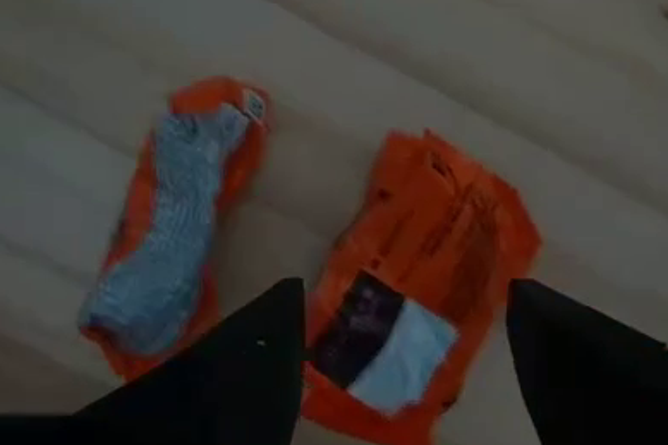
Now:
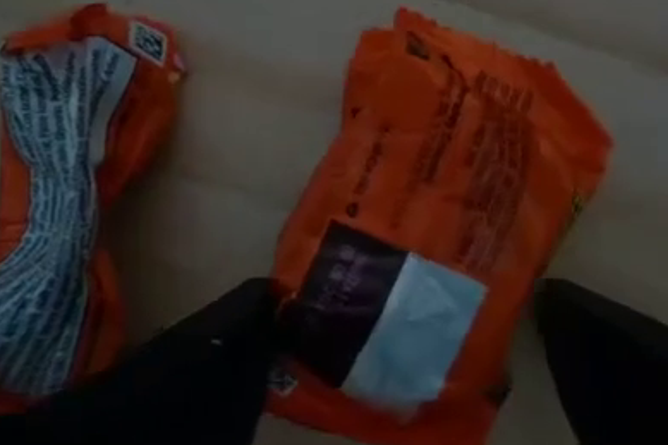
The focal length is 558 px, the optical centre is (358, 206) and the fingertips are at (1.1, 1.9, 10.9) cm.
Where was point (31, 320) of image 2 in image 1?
[165, 304]
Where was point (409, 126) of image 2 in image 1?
[425, 217]
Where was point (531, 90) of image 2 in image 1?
[498, 201]
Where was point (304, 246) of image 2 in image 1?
[340, 284]
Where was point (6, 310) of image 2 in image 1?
[146, 293]
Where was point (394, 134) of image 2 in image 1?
[413, 221]
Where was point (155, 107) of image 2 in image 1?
[249, 153]
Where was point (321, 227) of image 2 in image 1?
[353, 273]
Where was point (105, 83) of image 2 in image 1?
[228, 137]
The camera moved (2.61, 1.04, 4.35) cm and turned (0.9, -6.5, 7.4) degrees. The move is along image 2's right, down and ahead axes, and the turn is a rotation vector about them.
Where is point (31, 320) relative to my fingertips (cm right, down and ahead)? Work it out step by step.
Same point in image 1: (165, 304)
Lens distortion: small
Corrected for the turn = (165, 304) rotated by (-0.9, 6.5, -7.4) degrees = (247, 329)
Disparity in x = 247 - 31 = 216 px
Pixels from centre = 247 - 358 = -111 px
Depth = (focal length * move right - pixels from centre * move ahead) / disparity = (558 * 2.61 - (-111) * 4.35) / 216 = (1456.38 - (-482.85)) / 216 = 1939.23 / 216 = 9.0 cm
Right of the camera = (x - centre x) * depth / focal length = (31 - 358) * 9.0 / 558 = -5.3 cm
Down from the camera = (y - centre y) * depth / focal length = (320 - 206) * 9.0 / 558 = 1.8 cm
Offset = (right, down, depth) - fingertips = (-5.3, 1.8, 9.0) - (1.1, 1.9, 10.9) = (-6.4, -0.1, -1.9) cm
Between the fingers? no
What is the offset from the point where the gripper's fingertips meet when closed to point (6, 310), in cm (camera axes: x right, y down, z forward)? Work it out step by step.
Same point in image 1: (146, 293)
Lens distortion: small
Corrected for the turn = (146, 293) rotated by (-0.9, 6.5, -7.4) degrees = (228, 321)
Disparity in x = 228 - 6 = 222 px
Pixels from centre = 228 - 358 = -130 px
Depth = (focal length * move right - pixels from centre * move ahead) / disparity = (558 * 2.61 - (-130) * 4.35) / 222 = (1456.38 - (-565.5)) / 222 = 2021.88 / 222 = 9.1 cm
Right of the camera = (x - centre x) * depth / focal length = (6 - 358) * 9.1 / 558 = -5.7 cm
Down from the camera = (y - centre y) * depth / focal length = (310 - 206) * 9.1 / 558 = 1.7 cm
Offset = (right, down, depth) - fingertips = (-5.7, 1.7, 9.1) - (1.1, 1.9, 10.9) = (-6.8, -0.2, -1.8) cm
Between the fingers? no
